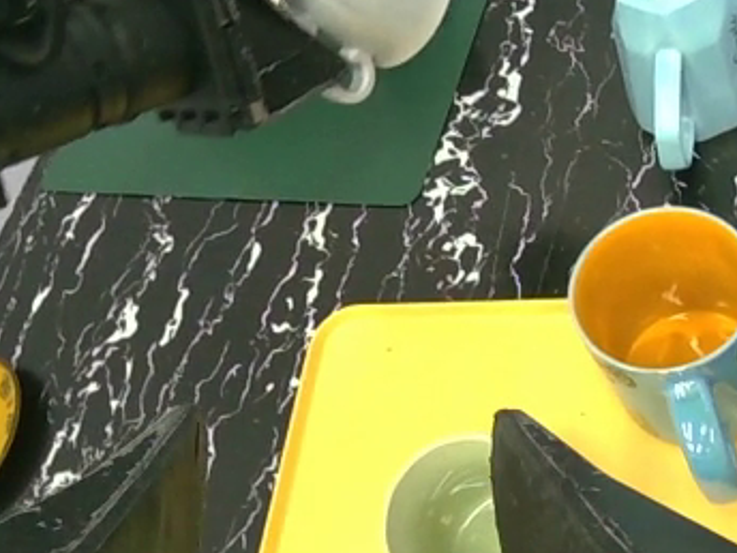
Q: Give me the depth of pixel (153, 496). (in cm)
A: 10.8 centimeters.
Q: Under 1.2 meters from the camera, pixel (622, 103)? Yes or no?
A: Yes.
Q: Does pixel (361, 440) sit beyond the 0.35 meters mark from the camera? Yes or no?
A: Yes.
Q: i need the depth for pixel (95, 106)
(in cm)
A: 35.8 centimeters.
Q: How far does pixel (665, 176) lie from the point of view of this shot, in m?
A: 0.545 meters.
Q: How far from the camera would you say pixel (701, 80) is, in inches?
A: 19.6 inches.
